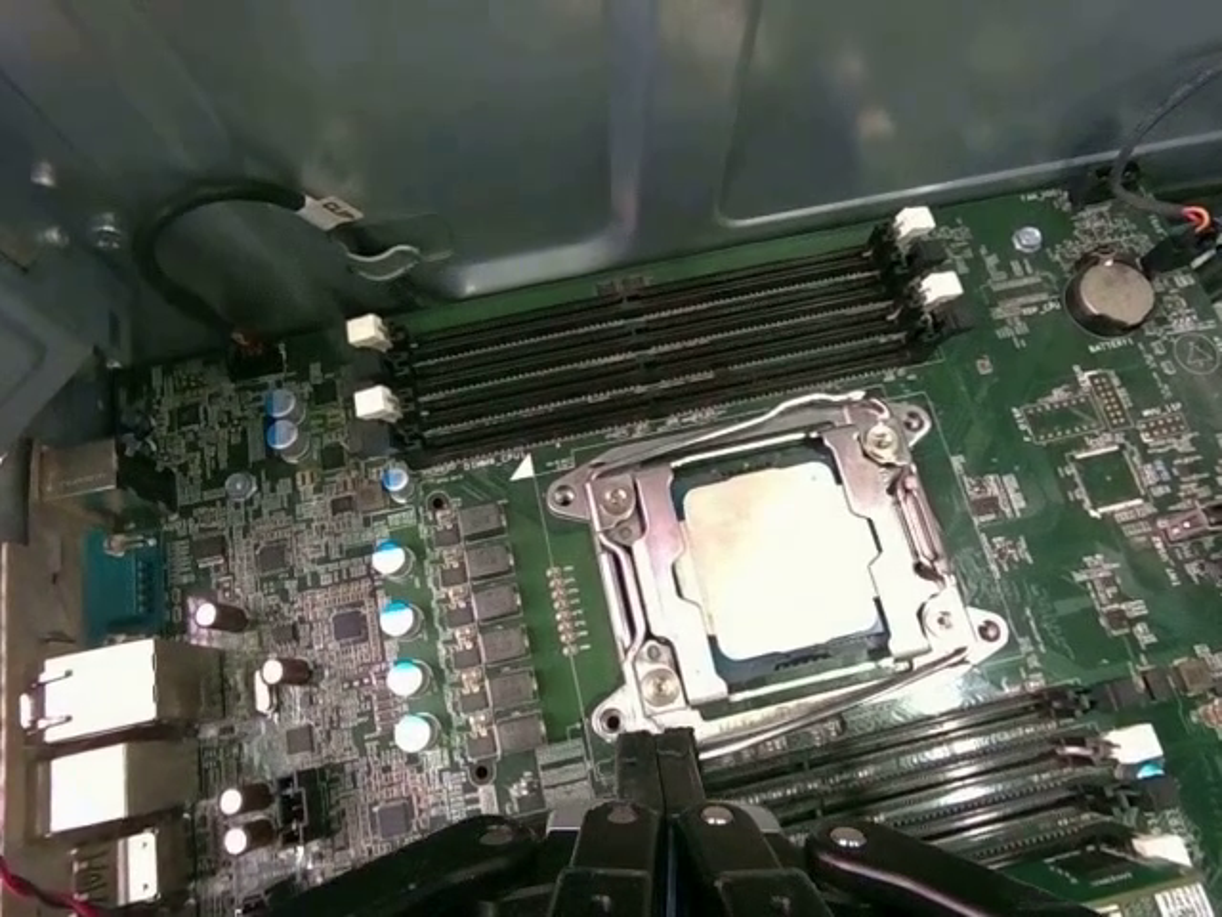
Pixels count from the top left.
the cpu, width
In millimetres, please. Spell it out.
Forty-seven millimetres.
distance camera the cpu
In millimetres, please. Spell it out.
One hundred eighty-five millimetres.
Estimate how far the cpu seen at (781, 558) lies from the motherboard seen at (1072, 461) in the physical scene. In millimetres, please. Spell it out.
Eighty-six millimetres.
